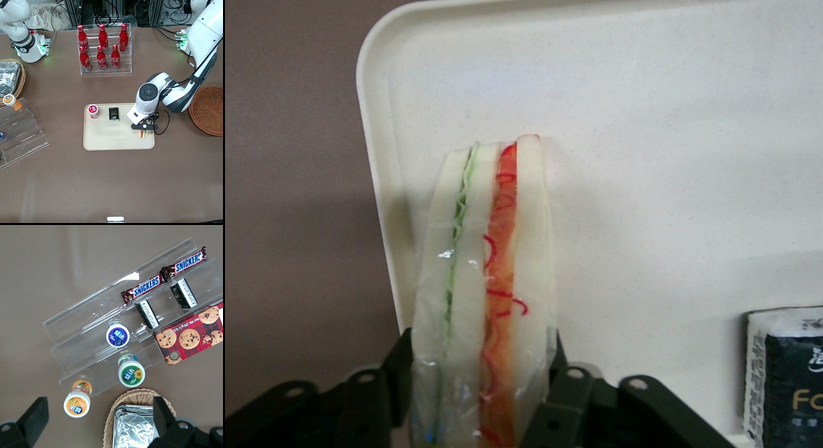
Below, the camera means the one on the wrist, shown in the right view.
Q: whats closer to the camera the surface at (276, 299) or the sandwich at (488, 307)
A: The sandwich at (488, 307), it seems.
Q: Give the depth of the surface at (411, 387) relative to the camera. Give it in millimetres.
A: Somewhere near 128 mm.
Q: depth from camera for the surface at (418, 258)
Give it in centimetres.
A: Approximately 19.5 cm.
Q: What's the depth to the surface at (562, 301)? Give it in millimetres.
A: The depth is 196 mm.
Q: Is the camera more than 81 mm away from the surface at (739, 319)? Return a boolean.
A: true
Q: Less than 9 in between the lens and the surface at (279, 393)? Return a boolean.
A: true
